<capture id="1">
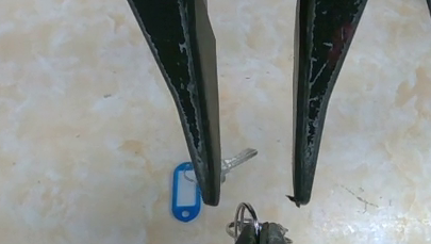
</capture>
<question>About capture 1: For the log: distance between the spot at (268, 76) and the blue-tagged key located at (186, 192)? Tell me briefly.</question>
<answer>The distance is about 13 centimetres.</answer>
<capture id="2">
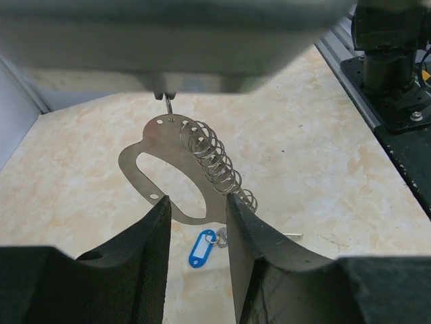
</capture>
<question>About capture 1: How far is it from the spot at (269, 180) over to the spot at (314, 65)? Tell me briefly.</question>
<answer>About 24 centimetres.</answer>
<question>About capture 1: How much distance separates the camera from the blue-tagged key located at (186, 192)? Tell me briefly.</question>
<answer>Depth: 36 centimetres.</answer>
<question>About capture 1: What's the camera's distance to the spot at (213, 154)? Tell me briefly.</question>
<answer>Approximately 15 centimetres.</answer>
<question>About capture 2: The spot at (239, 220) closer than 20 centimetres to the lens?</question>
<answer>Yep</answer>
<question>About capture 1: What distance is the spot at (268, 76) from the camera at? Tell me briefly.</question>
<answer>It's about 42 centimetres away.</answer>
